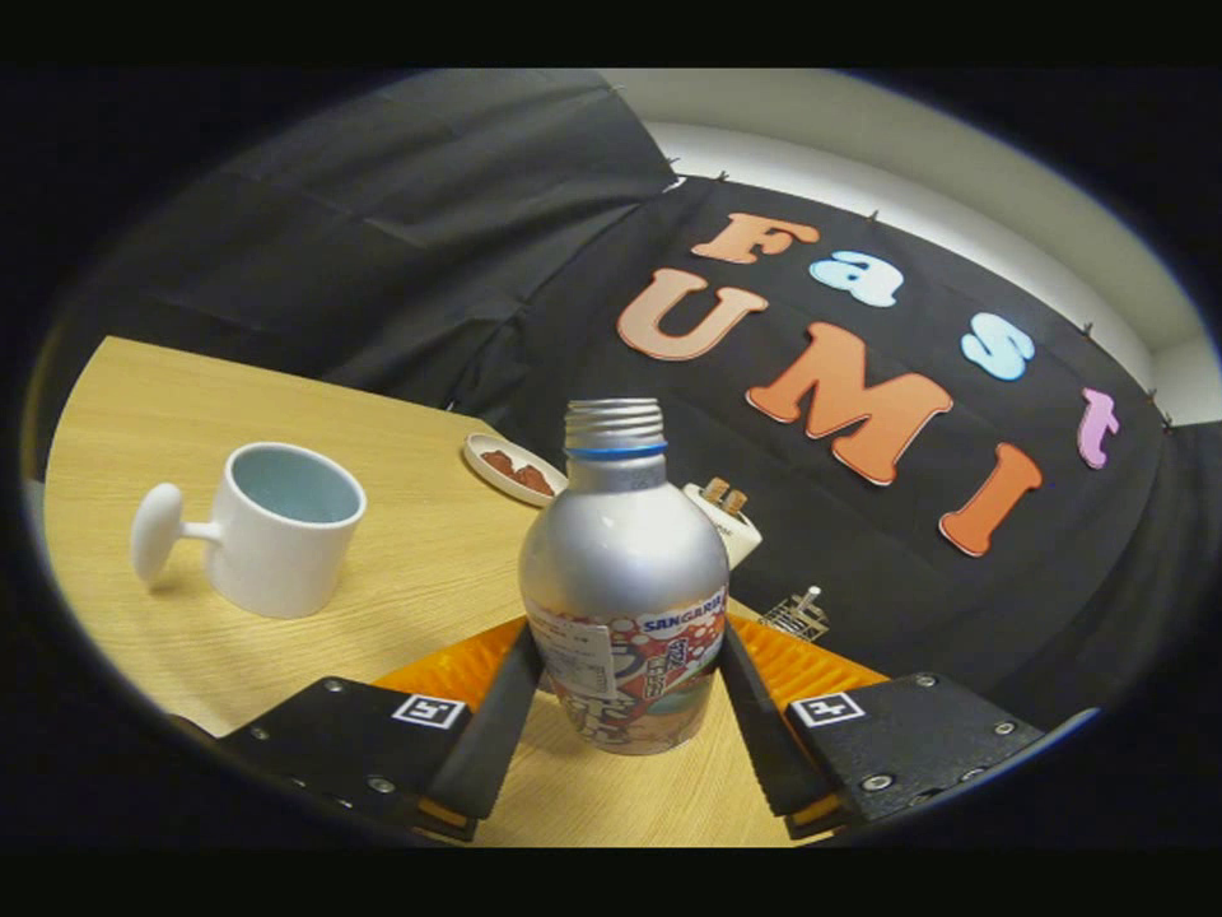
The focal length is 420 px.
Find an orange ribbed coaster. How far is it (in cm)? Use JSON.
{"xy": [812, 656], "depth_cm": 10.0}
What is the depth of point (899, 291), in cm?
66.2
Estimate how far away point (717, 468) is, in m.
0.797
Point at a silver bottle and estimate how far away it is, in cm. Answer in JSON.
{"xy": [628, 561], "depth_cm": 9.8}
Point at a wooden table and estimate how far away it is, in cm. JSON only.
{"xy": [428, 573], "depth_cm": 31.6}
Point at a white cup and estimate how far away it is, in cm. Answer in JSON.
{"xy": [283, 530], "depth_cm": 13.7}
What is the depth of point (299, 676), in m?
0.147
